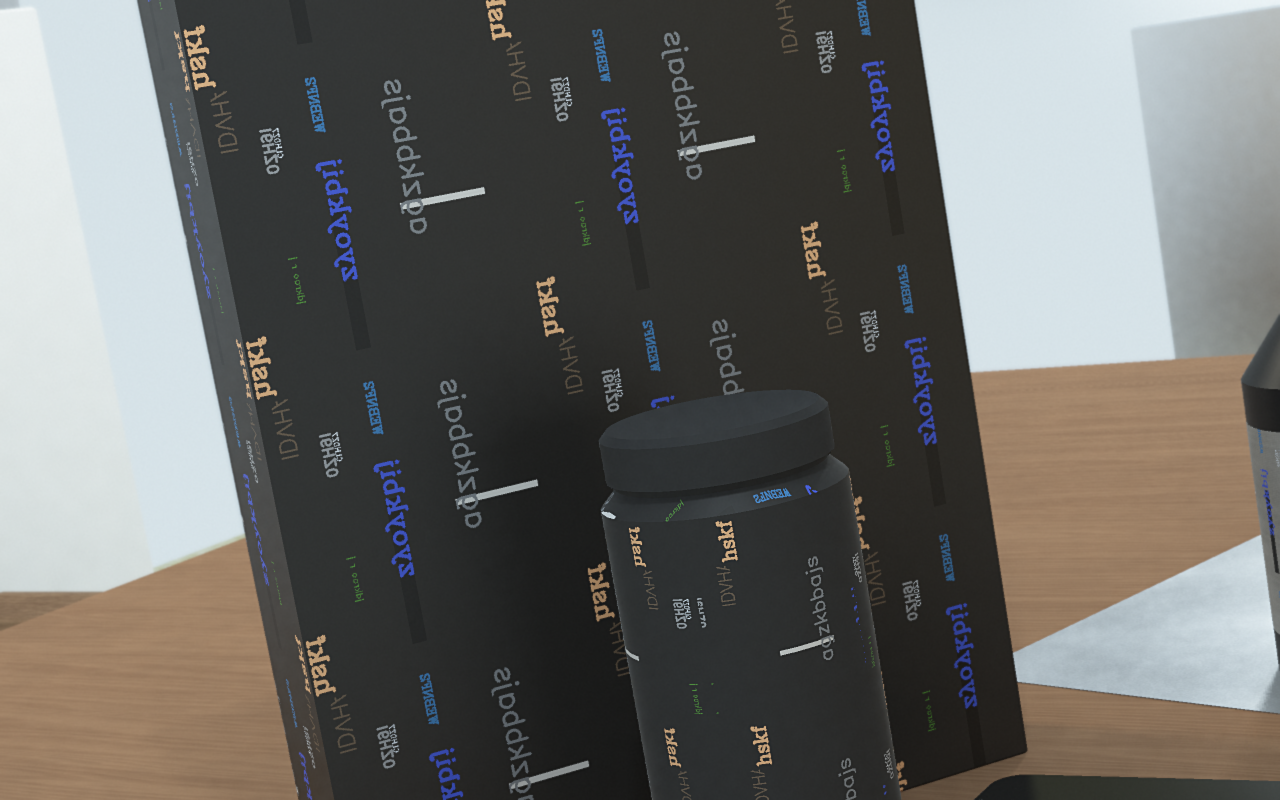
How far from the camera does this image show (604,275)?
644mm

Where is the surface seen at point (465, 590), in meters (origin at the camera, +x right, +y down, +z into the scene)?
(-0.049, 0.054, 0.635)

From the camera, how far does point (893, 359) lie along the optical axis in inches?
26.79

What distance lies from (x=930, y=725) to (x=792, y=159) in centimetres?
18.0

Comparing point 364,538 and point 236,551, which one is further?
point 236,551

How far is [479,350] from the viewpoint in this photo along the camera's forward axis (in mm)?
631

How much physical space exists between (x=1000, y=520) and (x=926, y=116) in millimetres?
385

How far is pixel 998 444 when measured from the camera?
120.1 centimetres

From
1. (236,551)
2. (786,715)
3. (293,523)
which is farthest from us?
(236,551)

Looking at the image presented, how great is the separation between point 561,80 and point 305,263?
90 millimetres

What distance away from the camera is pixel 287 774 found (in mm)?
824

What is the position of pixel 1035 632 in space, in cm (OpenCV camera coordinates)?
(14.8, 8.7, 84.0)

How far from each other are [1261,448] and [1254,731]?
9.1 centimetres

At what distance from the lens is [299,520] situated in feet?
2.021

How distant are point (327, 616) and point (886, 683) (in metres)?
0.177

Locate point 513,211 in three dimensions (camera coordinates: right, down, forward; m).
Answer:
(-0.036, -0.053, 0.632)

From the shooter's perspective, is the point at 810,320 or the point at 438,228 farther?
the point at 810,320

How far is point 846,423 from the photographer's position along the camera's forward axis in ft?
2.218

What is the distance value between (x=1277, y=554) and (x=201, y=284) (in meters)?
0.350

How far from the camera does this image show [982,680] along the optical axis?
70.1 centimetres

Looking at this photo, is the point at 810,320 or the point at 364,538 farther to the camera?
the point at 810,320

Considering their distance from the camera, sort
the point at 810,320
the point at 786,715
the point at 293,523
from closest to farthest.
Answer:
1. the point at 786,715
2. the point at 293,523
3. the point at 810,320

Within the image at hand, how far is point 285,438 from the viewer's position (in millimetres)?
613
